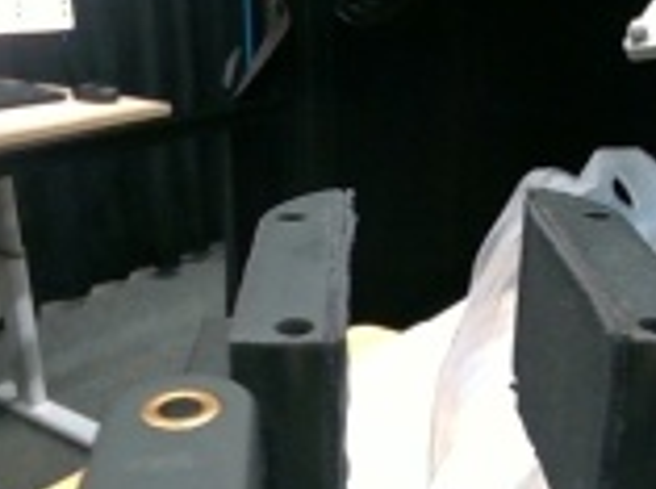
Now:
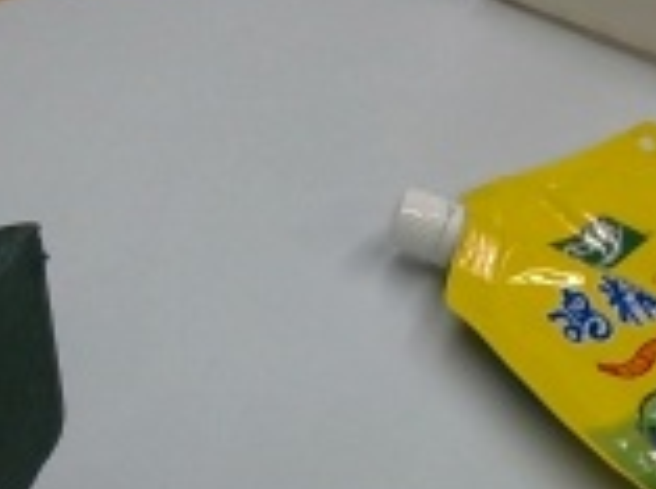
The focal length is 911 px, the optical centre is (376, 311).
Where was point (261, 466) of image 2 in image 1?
out of view
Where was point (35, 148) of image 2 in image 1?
out of view
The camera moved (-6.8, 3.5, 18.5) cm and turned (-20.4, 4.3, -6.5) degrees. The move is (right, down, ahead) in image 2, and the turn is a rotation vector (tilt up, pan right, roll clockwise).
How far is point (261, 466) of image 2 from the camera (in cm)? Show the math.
Match in image 1: out of view, so can't triangulate
Estimated depth ~ 23.4 cm
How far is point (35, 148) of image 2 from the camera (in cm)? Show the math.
Match in image 1: out of view, so can't triangulate
Estimated depth ~ 32.4 cm
